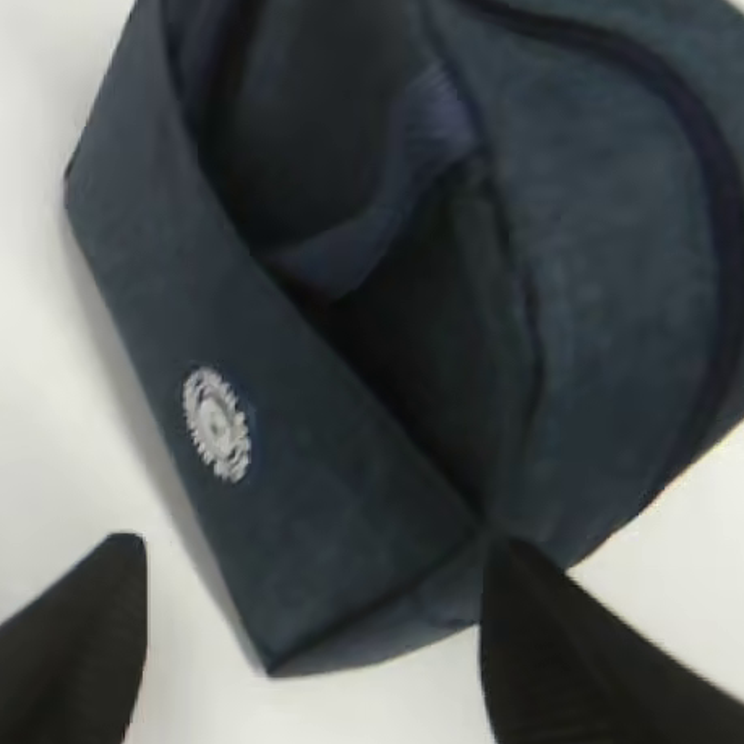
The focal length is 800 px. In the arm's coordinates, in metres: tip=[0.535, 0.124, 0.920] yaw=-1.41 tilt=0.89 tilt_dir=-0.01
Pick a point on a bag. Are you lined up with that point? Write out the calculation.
Bag: at (433, 289)
Spot straight below the gripper: (210, 703)
Offset right in the picture ≈ 0.024 m
Offset up in the picture ≈ 0.059 m
Picture right, in the arm's axes = (cos(yaw), sin(yaw)) = (cos(-1.41), sin(-1.41)) = (0.160, -0.987)
Picture up, in the arm's axes = (-sin(yaw), cos(yaw)) = (0.987, 0.160)
Move = offset right · picture right + offset up · picture up = 0.024 · (0.160, -0.987) + 0.059 · (0.987, 0.160) = (0.062, -0.014) m
Goal = tip + move = (0.535, 0.124) + (0.062, -0.014) = (0.597, 0.110) m
Length of the move = √(0.062² + (-0.014)²) = 0.064 m
Lined up (within 0.02 m)? 0.064 ≥ 0.02, so no
